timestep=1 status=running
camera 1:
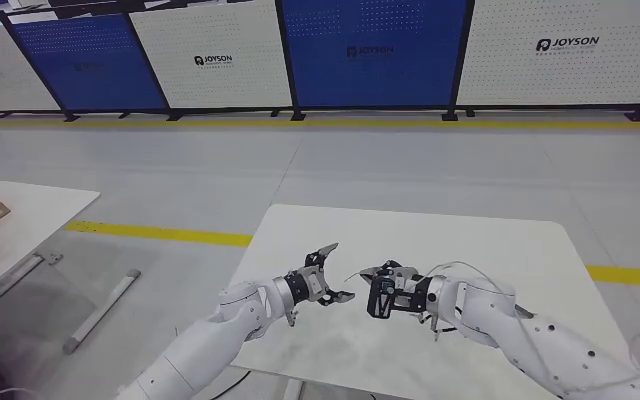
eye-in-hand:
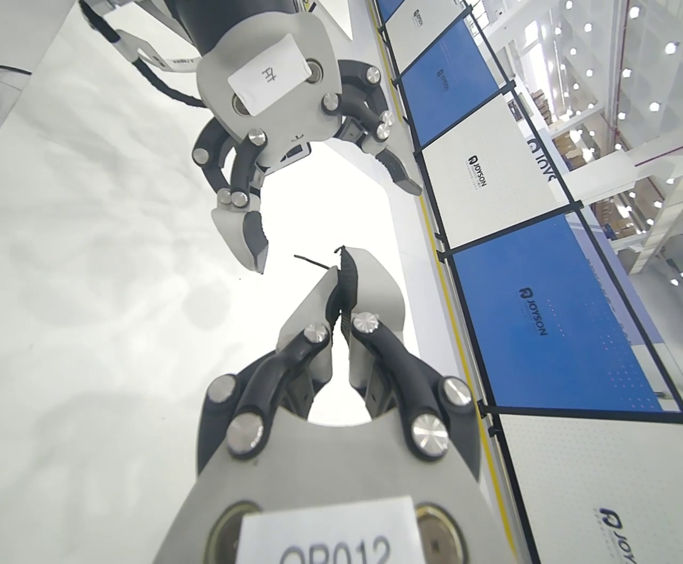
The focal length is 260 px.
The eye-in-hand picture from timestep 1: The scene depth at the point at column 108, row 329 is 0.19 m.
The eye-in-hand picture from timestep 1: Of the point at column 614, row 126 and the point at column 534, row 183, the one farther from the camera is the point at column 614, row 126.
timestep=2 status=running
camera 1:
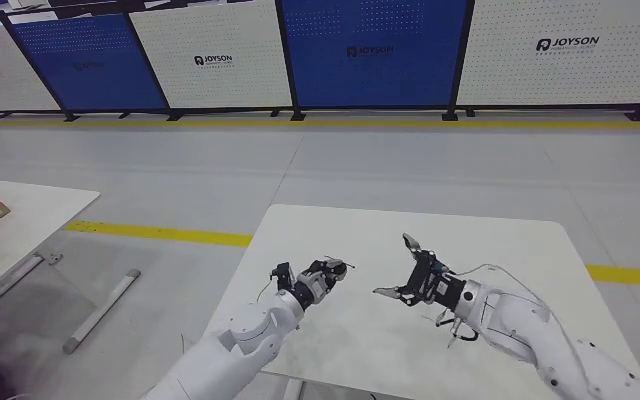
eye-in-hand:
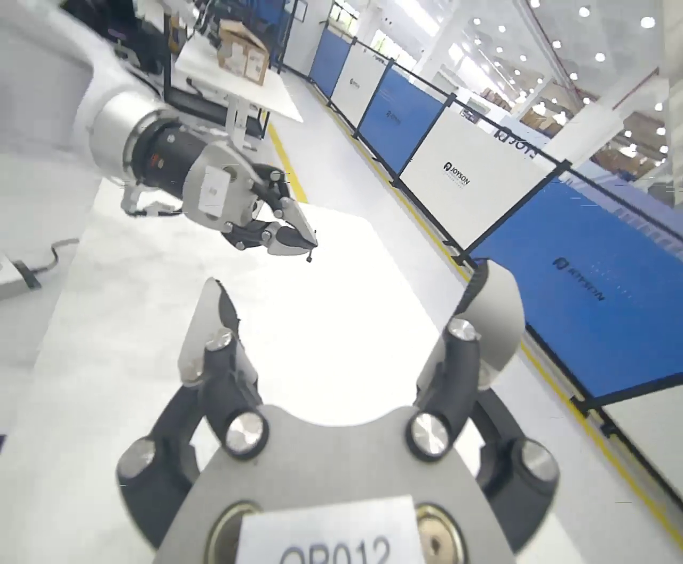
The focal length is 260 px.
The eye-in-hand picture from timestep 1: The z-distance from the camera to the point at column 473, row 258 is 2.31 m.
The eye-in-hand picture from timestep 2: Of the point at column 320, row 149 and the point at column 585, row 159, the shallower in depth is the point at column 320, row 149.
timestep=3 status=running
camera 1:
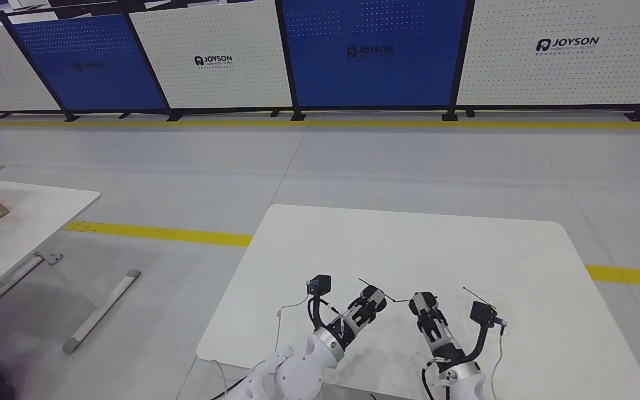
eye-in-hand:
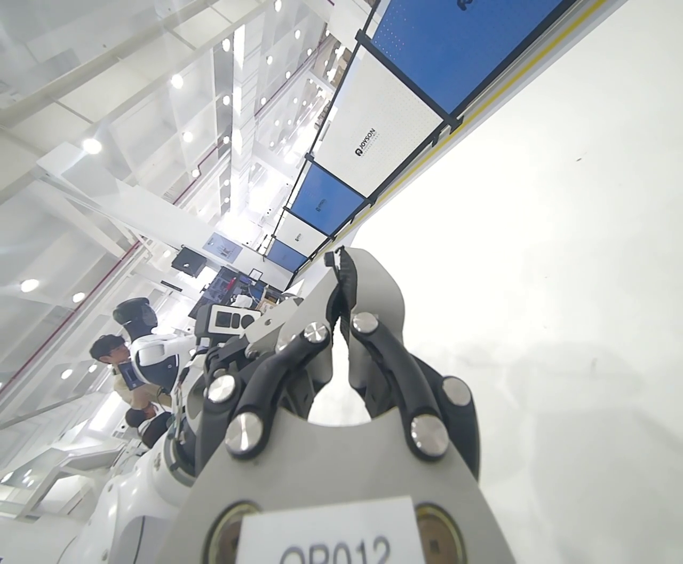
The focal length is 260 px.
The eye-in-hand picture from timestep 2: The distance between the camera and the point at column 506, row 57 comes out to 3.95 m.
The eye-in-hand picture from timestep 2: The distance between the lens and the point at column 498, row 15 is 3.68 m.
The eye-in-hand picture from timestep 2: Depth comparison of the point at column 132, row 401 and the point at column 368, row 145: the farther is the point at column 368, row 145.
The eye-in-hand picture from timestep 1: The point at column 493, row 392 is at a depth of 2.05 m.
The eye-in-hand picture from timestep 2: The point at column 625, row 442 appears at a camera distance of 1.62 m.
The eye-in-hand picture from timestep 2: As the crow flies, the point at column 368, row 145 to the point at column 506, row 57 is 2.88 m.
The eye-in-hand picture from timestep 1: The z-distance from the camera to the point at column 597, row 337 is 1.68 m.
